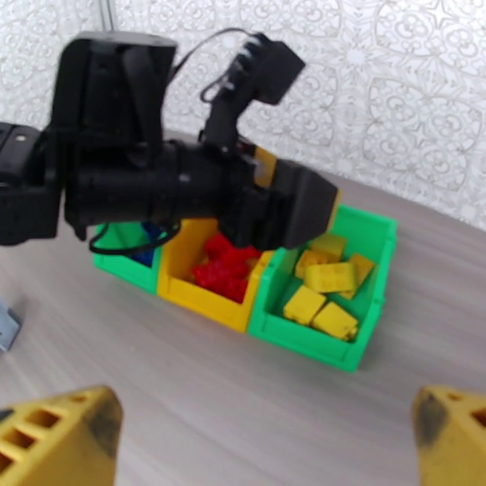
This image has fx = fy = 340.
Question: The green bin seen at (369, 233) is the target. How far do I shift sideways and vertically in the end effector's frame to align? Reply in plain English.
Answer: The in-plane displacement from the gripper axis to the green bin seen at (369, 233) amounts to 12.0 cm right and 8.7 cm down.

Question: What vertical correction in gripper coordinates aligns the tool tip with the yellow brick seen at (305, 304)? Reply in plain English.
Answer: You'd move 13.7 cm down.

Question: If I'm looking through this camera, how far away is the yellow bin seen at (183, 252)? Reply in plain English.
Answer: About 39.9 cm.

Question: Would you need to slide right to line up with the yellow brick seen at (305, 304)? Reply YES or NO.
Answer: YES.

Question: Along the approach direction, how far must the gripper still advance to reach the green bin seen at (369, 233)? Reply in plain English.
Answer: Estimated 31.1 cm.

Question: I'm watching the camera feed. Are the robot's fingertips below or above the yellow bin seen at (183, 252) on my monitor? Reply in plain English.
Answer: The robot's fingertips appear below the yellow bin seen at (183, 252) in the picture.

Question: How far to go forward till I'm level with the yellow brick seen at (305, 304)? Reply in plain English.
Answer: Roughly 23.5 cm.

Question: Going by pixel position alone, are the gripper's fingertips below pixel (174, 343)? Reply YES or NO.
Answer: YES.

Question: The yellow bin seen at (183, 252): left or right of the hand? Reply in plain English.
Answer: Easy: left.

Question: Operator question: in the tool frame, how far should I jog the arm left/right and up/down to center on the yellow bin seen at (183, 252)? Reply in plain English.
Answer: The gripper should go 10.9 cm left and 10.4 cm down.

